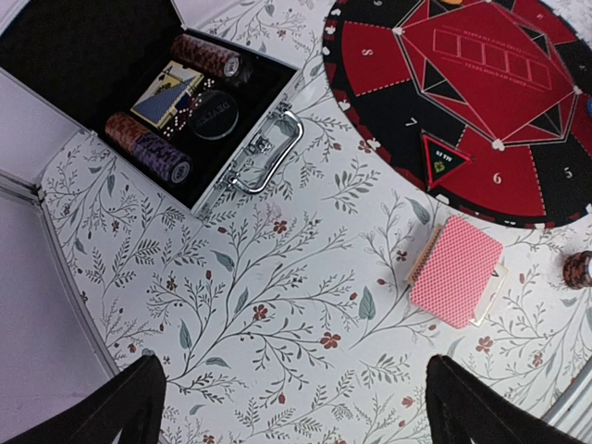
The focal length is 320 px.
What's the approach distance from the fingertips to the case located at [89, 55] (inches)? Format: JSON

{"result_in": 10.7}

teleop check: sideways distance from claw to the case (inches)? Format: JSON Use signs: + is right.

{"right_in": -9.4}

